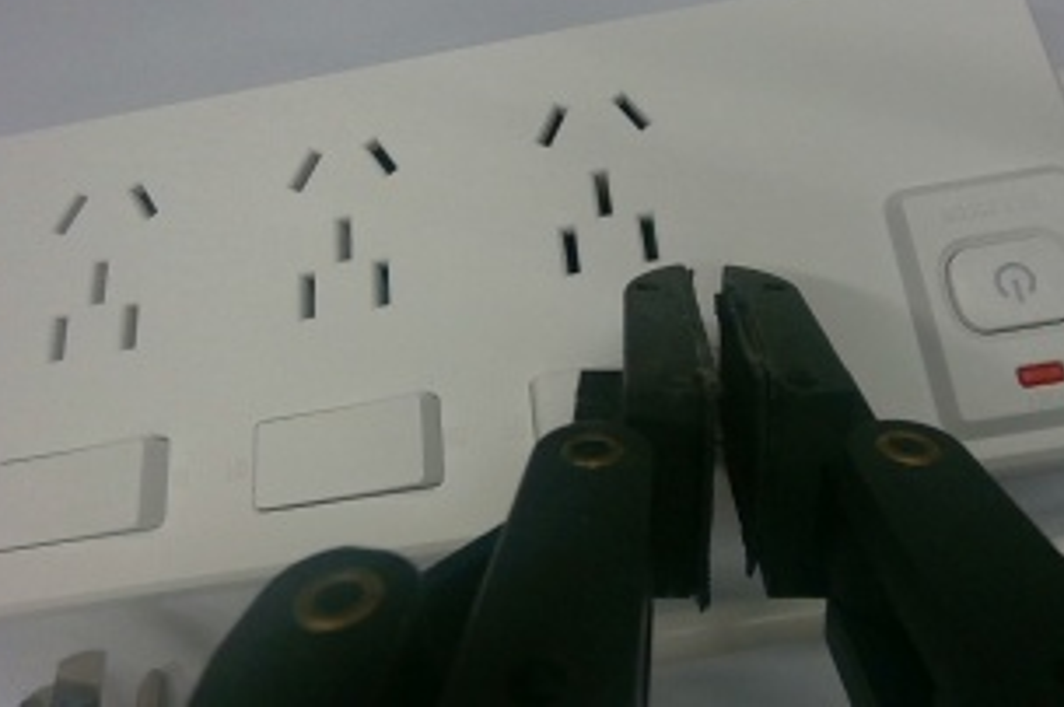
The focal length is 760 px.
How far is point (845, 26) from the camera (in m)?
0.129
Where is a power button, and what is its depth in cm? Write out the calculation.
Location: (1009, 278)
Opposite edges: (1006, 238), (1022, 328)
Size in the image = √((1022 − 1006)² + (328 − 238)²) = 91 px
Physical size ≈ 1.4 cm
Distance from the camera = focal length × physical size ÷ size in the image = 760 × 1.4 ÷ 91 = 11.7 cm
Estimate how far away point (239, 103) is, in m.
0.139
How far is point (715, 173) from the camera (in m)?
0.123
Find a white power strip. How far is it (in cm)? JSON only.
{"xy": [257, 295], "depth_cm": 12.6}
